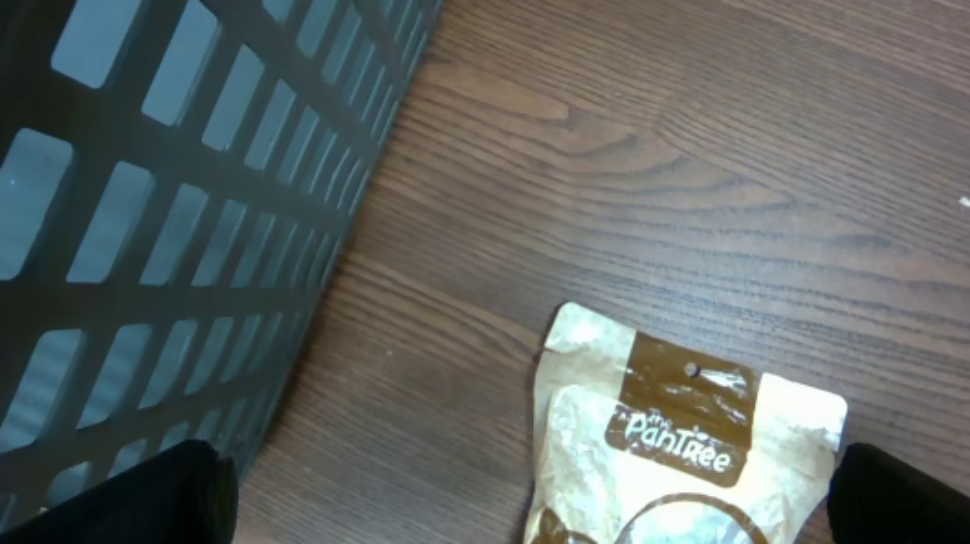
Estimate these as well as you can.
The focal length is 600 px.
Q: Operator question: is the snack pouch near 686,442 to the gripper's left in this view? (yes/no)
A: no
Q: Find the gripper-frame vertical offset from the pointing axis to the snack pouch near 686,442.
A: 139 mm down
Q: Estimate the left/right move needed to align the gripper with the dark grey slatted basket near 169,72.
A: 71 mm left
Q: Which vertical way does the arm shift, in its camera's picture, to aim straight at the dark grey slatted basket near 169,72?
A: up
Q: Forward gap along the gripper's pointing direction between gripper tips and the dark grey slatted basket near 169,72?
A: approximately 58 mm
